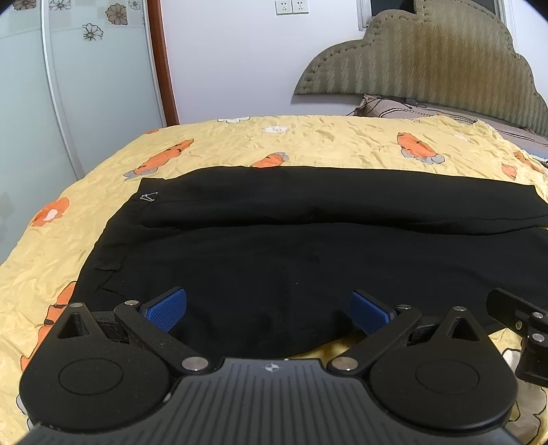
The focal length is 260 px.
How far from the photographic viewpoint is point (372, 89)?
1164 mm

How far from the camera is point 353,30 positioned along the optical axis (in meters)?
1.01

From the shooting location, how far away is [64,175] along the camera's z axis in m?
0.65

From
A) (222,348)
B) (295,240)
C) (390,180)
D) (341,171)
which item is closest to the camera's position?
(222,348)

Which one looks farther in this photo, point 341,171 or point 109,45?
point 109,45

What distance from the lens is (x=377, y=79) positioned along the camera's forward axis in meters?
1.13

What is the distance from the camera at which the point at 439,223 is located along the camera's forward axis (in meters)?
0.25

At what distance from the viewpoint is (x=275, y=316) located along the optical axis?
19.9cm

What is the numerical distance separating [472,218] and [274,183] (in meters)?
0.27

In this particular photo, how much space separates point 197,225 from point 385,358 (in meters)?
0.27

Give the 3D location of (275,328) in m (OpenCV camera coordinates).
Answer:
(0.003, 0.076, 0.190)

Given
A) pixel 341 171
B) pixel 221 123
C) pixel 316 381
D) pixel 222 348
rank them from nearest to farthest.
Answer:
pixel 316 381, pixel 222 348, pixel 341 171, pixel 221 123

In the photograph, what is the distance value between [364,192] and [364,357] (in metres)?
0.26

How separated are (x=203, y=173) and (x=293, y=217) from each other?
191 millimetres

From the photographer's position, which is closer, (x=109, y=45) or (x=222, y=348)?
(x=222, y=348)

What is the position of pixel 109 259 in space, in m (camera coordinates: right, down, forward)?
(-0.191, 0.034, 0.256)

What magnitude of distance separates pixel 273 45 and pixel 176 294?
4.661 feet

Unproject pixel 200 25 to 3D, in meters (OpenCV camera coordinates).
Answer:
(-0.397, -1.144, 1.044)

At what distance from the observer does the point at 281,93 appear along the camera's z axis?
1274 millimetres

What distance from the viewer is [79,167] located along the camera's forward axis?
726mm

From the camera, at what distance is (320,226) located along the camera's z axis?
11.04 inches

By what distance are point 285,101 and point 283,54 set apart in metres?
0.28

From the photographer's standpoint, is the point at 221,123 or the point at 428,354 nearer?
the point at 428,354
